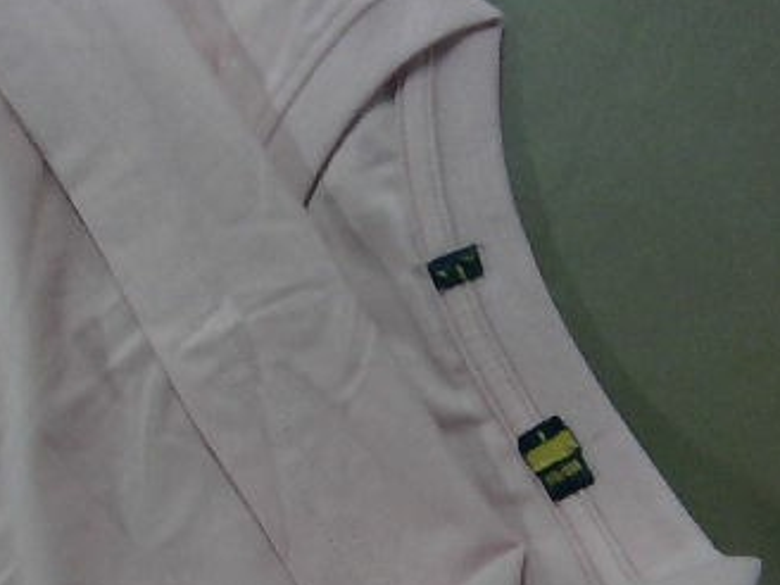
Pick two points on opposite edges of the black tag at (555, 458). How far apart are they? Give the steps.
Physical size: about 1.8 cm
Endpoints: (535, 426), (576, 490)
Apparent size = sqrt((576 - 535)^2 + (490 - 426)^2) = 76 px
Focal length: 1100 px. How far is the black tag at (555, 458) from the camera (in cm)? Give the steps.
Depth = focal length * physical size / apparent size = 1100 * 1.8 / 76 = 26.1 cm
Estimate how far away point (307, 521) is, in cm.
27.1
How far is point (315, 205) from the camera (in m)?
0.272
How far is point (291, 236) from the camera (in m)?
0.273
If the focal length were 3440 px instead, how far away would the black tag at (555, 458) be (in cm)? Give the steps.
Depth = focal length * physical size / apparent size = 3440 * 1.8 / 76 = 81.5 cm
